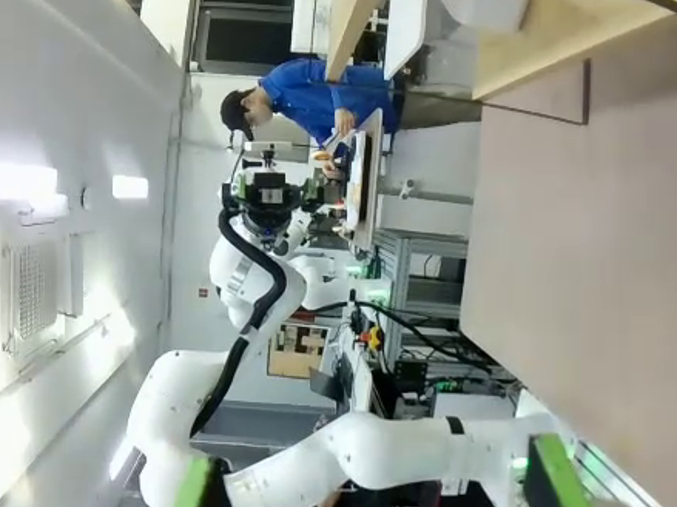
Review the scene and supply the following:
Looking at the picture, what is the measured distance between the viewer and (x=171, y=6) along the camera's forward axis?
453.7 cm

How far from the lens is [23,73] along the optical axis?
7.344 feet

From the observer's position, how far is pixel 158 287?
4.922 m

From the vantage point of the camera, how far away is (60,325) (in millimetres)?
2920

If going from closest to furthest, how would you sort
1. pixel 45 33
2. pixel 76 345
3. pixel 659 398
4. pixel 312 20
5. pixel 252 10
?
pixel 659 398 < pixel 45 33 < pixel 76 345 < pixel 312 20 < pixel 252 10

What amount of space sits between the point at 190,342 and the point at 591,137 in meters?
4.952

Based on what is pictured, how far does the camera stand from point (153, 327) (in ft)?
15.703

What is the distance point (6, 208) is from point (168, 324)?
9.859ft

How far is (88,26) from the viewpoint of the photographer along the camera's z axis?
2.811 metres

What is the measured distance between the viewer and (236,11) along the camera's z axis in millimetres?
4734

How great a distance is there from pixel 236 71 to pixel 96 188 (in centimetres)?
215.3

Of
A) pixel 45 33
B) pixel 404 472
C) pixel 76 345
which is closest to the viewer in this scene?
pixel 404 472

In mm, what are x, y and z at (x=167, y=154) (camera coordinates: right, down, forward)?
(-1501, -894, 4783)

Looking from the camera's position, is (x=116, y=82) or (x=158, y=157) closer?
(x=116, y=82)

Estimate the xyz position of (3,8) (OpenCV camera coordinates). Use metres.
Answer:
(-1.396, -1.086, 1.949)

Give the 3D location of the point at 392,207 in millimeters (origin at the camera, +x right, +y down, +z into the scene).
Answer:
(235, -203, 2431)

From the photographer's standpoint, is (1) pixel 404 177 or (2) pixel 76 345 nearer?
(1) pixel 404 177

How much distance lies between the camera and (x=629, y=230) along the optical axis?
1.788 feet

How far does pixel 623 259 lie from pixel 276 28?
15.723ft

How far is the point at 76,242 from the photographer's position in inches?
118.83

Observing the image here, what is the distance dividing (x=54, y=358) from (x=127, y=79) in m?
1.929

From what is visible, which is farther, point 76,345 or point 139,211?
point 139,211

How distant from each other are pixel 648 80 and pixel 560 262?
0.888ft
